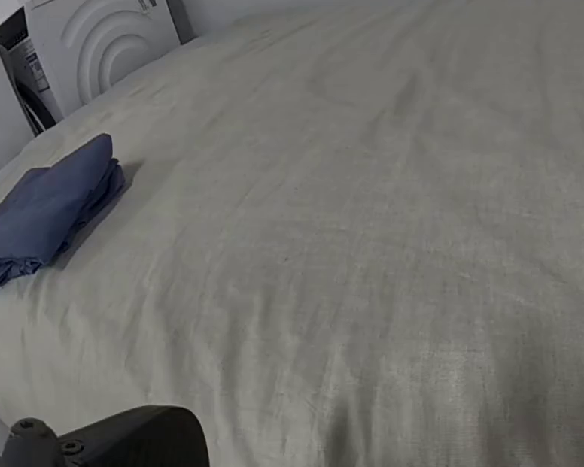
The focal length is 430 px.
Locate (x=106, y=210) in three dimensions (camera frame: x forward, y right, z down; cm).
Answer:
(42.7, -19.4, -1.9)

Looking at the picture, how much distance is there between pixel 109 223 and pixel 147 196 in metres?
0.045

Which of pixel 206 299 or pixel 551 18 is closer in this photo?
pixel 206 299

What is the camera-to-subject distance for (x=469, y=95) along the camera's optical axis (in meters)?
0.349

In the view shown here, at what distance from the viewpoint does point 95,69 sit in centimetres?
117.1

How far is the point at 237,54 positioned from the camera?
2.703 feet

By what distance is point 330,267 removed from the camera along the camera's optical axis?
24.3cm

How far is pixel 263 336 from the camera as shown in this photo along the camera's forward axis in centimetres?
22.4

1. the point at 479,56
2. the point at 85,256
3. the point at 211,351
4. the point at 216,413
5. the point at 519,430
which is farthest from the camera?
the point at 479,56

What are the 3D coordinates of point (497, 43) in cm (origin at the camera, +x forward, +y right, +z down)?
(43.8, 23.6, -23.4)

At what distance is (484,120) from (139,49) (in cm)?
129.7

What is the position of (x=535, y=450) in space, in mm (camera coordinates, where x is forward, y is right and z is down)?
(127, 83, 84)

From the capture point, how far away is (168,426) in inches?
3.38

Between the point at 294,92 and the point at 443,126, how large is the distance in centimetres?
23.3

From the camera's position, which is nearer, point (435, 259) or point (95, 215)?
point (435, 259)

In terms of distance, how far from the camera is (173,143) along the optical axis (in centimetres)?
50.7

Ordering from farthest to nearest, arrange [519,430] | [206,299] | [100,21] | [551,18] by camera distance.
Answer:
1. [100,21]
2. [551,18]
3. [206,299]
4. [519,430]

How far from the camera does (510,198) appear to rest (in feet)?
0.751

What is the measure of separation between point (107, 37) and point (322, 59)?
93.9 centimetres

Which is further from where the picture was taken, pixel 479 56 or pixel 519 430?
pixel 479 56

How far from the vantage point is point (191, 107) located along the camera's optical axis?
23.63 inches

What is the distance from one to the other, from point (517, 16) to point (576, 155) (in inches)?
16.62

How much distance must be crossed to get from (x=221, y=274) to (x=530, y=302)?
18.4 centimetres
